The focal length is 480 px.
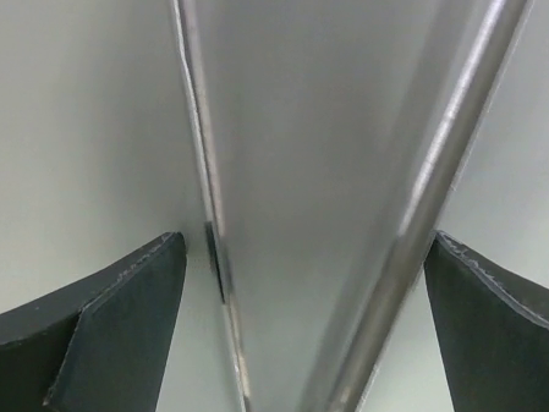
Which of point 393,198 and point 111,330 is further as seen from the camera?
point 393,198

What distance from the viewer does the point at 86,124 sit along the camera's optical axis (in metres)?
0.15

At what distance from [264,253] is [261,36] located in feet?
0.22

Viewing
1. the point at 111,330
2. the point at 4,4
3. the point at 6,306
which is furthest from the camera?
the point at 6,306

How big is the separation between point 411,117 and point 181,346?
0.11 meters

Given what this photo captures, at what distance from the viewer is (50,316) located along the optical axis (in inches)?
3.39

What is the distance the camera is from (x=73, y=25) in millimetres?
138

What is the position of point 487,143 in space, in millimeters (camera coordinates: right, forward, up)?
(68, 148, 20)

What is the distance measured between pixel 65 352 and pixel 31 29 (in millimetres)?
101

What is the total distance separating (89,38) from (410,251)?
119 mm

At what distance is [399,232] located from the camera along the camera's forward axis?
156 millimetres

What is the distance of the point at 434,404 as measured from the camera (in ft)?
0.57

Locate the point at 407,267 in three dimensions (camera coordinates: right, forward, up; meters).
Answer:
(0.045, 0.159, -0.020)

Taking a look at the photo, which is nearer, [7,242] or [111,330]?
[111,330]

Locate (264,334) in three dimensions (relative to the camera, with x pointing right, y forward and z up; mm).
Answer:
(-3, 165, -43)

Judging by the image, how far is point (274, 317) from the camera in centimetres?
16.3

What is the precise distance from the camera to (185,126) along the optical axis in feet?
0.48

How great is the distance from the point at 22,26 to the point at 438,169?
0.433 feet

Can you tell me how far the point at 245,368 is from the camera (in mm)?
168

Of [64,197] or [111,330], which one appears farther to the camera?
[64,197]

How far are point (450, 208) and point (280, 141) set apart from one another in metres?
0.06

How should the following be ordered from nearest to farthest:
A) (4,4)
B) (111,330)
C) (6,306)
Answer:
1. (111,330)
2. (4,4)
3. (6,306)

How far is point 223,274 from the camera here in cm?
15.9
